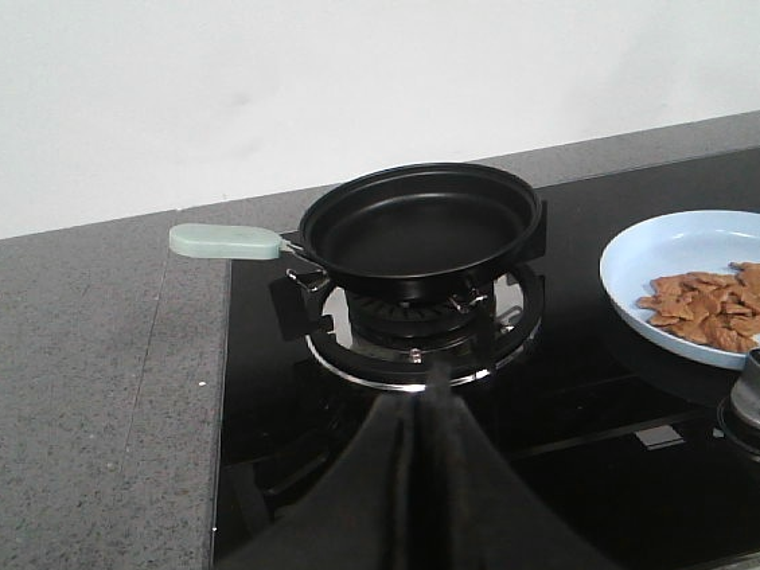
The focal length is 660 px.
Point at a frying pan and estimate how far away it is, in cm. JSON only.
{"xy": [427, 231], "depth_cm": 48.8}
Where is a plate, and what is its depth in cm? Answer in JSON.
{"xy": [692, 241], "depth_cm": 53.3}
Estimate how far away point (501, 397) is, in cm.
42.0
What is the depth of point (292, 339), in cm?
46.4
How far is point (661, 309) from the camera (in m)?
0.454
